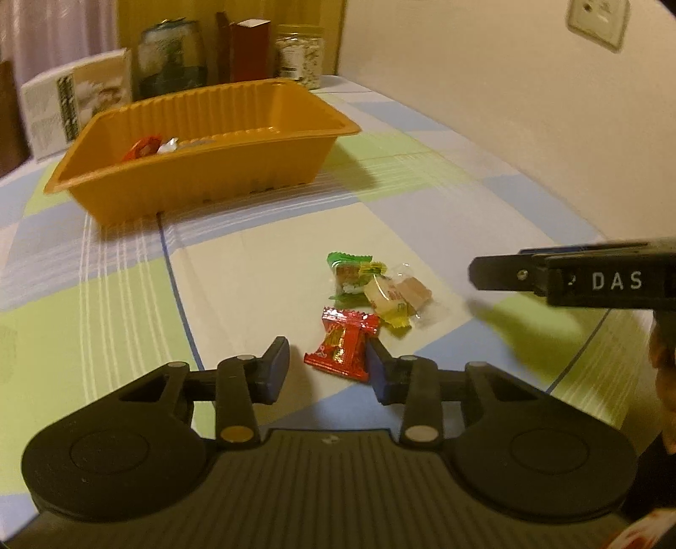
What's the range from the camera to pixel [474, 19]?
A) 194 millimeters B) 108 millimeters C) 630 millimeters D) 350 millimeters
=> D)
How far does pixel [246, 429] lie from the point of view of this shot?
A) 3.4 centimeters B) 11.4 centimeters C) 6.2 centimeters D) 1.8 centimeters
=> C)
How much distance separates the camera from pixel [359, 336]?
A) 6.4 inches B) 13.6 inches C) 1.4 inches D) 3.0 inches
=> A)
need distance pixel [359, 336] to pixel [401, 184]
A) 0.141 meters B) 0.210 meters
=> B)
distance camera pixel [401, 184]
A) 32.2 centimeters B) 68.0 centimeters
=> A)
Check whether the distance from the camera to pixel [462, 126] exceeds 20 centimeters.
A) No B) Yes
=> B)
